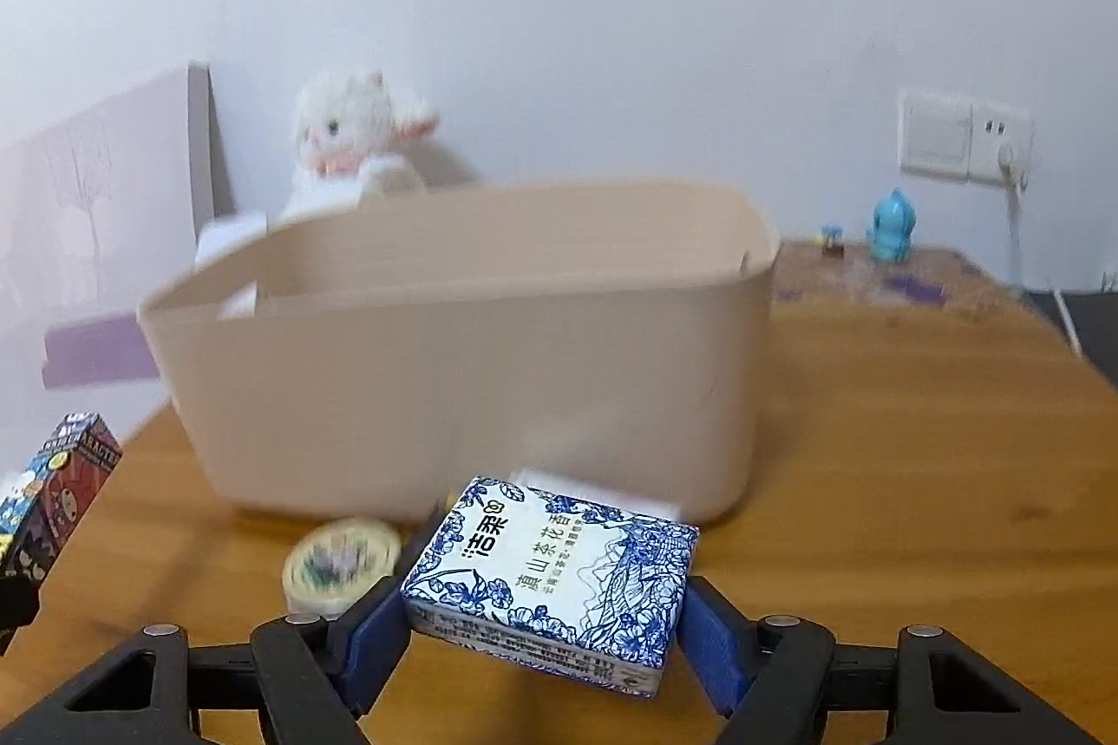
<question>checking depth order, the beige bin at <463, 346> or the blue figurine at <894, 226> nearer the camera?</question>
<answer>the beige bin</answer>
<question>From this photo, how wide is the blue-and-white tissue pack at <554, 584>?</question>
<answer>roughly 5.6 cm</answer>
